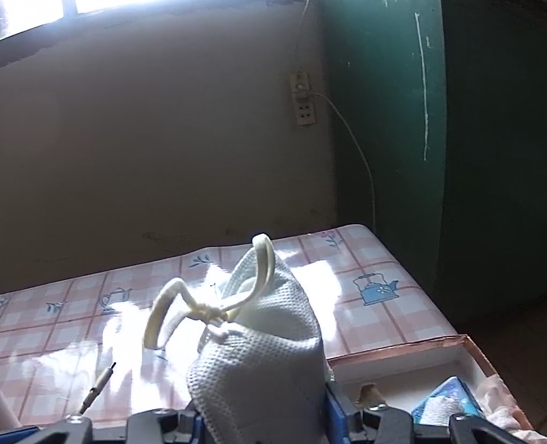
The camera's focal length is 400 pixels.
The depth of the folded white face mask at (266, 350) is 11.2 cm.
The green cabinet at (480, 136) and the box at (405, 355) are 52.9 cm apart.
Along the camera's viewing axis, point (91, 266) is 120.3 cm out.
The box at (405, 355) has a depth from the camera of 36.1 cm.
Between the green cabinet at (480, 136) and point (307, 13), the one more in the foreground is the green cabinet at (480, 136).
Seen from the camera, point (122, 120) lies at a depth of 108.0 cm.
